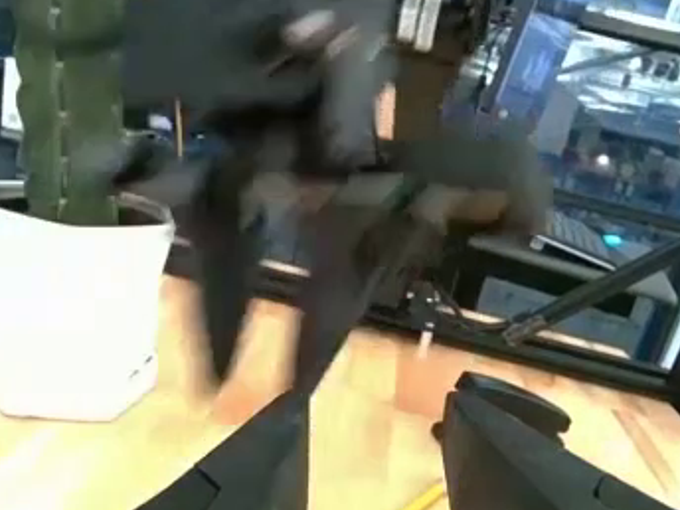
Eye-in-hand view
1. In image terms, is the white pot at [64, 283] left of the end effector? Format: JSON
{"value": true}
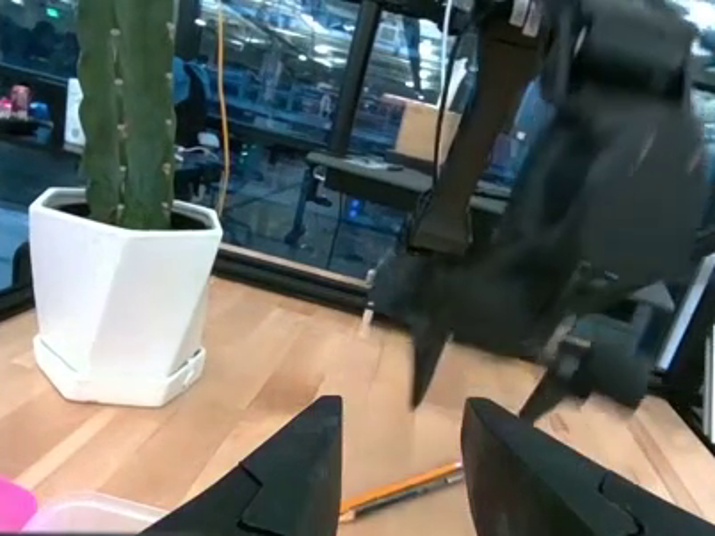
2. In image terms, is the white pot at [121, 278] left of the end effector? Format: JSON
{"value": true}
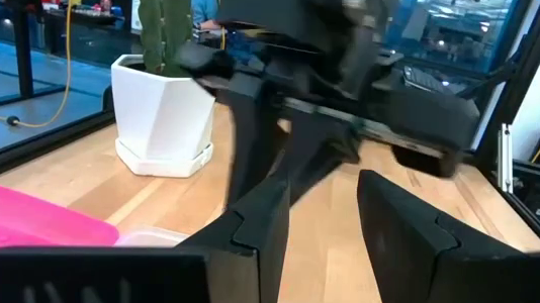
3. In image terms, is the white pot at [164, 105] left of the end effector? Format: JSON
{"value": true}
